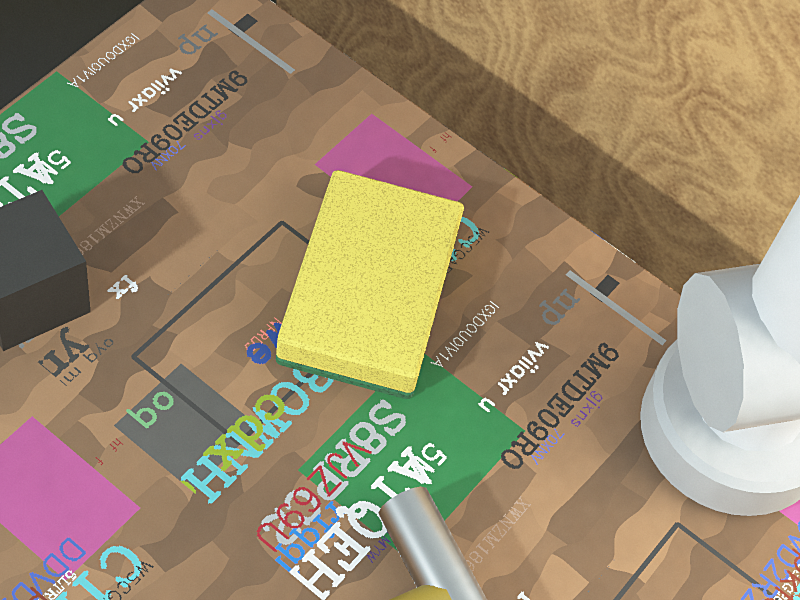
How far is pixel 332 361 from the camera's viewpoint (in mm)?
832

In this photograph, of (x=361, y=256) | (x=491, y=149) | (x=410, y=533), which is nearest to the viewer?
(x=410, y=533)

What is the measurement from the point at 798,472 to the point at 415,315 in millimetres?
206

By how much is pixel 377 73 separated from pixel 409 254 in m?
0.28

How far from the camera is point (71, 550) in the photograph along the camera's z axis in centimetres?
78.4

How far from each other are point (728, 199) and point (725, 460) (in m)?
0.21

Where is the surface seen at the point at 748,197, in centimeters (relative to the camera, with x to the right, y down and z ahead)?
(20.0, -5.9, 94.8)

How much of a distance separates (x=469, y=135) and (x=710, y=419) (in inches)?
14.39

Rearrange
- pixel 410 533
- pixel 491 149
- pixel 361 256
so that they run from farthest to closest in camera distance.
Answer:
pixel 491 149 → pixel 361 256 → pixel 410 533

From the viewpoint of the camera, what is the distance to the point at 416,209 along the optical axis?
87.9 centimetres

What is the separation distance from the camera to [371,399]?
2.773 feet

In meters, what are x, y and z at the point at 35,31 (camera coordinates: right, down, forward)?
(-0.452, -0.333, 2.044)

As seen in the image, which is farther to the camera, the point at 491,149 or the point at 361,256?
the point at 491,149

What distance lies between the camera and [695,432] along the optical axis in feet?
2.68

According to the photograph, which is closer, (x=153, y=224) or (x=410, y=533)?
(x=410, y=533)

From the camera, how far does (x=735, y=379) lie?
2.443 feet

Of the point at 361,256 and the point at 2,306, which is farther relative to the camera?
the point at 361,256

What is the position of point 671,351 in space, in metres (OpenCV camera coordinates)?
(0.138, 0.026, 0.841)

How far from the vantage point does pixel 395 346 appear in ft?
2.73

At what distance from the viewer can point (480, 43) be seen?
101.8 centimetres

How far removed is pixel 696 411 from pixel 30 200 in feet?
1.15

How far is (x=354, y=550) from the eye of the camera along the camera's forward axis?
80.1 cm

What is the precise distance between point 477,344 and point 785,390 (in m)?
0.18
